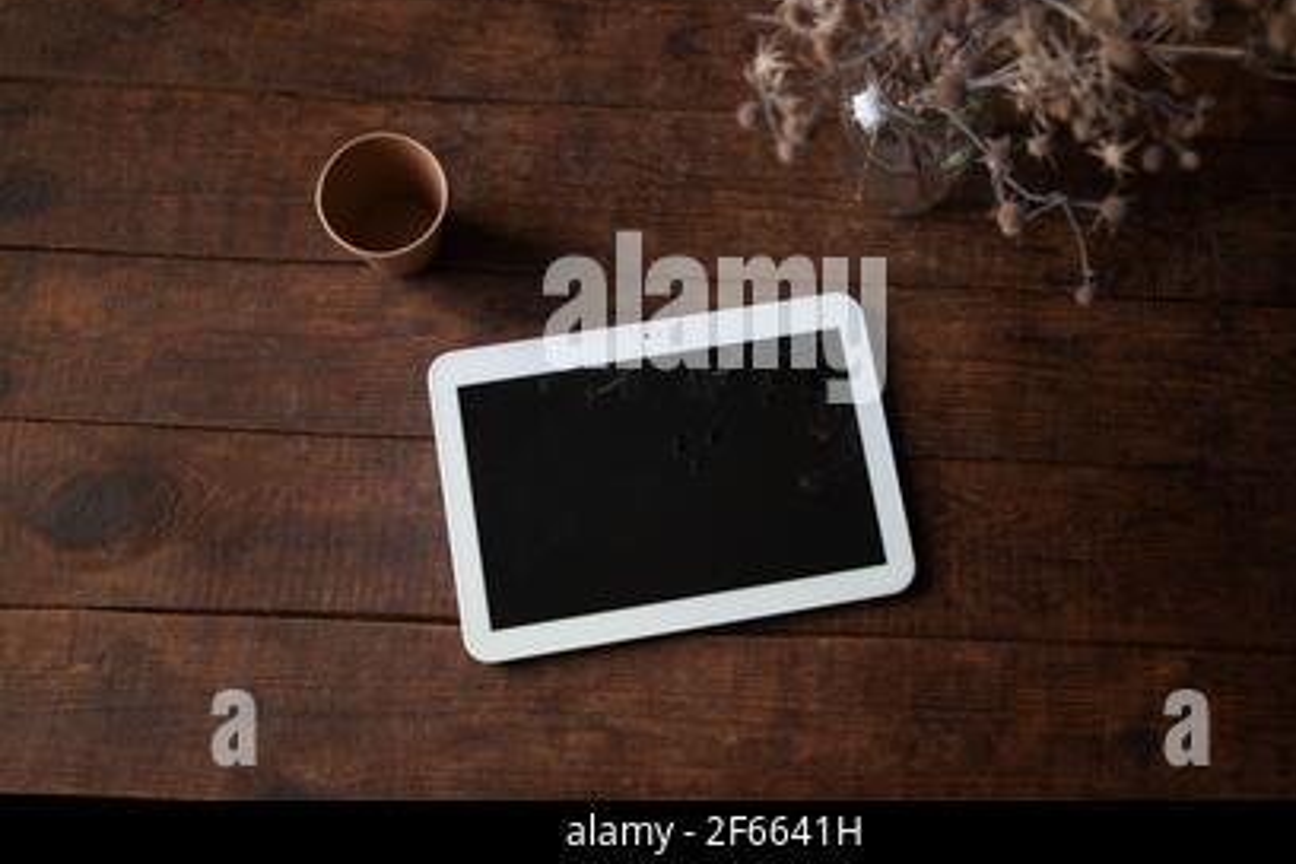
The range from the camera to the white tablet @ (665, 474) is 1.194 meters.
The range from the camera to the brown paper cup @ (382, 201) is 1.212 meters.
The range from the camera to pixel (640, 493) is 1.191 meters.
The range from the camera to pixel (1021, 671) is 1.189 meters.
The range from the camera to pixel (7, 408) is 1.201 meters.
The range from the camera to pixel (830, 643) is 1.185 meters.
